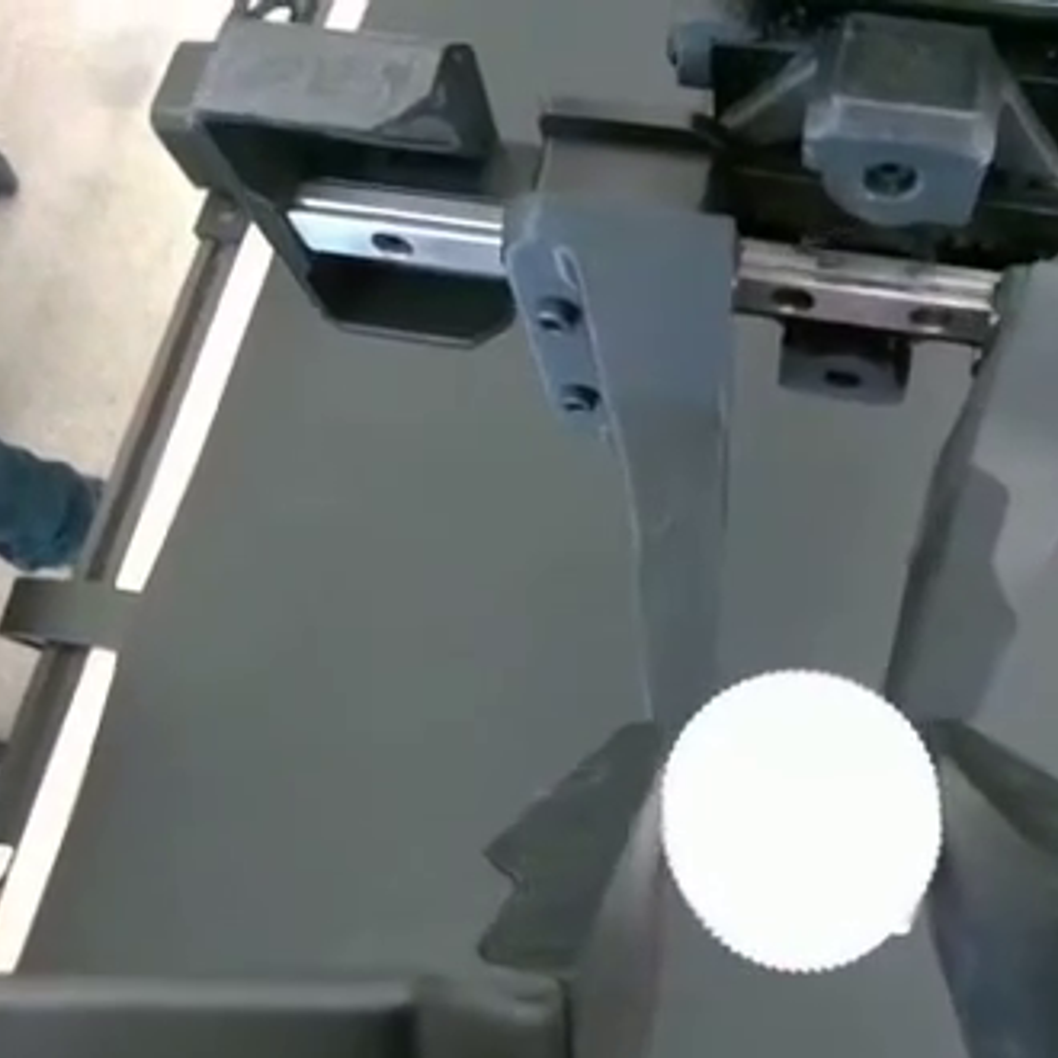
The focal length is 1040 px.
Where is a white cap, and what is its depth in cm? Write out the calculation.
Location: (806, 815)
Edges: (801, 671), (801, 973)
Size in the image = 973 − 671 = 302 px
True size ≈ 2.7 cm
Depth = focal length × true size / size in the image = 1040 × 2.7 / 302 = 9.3 cm
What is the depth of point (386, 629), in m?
0.405
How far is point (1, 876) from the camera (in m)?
0.384
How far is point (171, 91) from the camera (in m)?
0.135
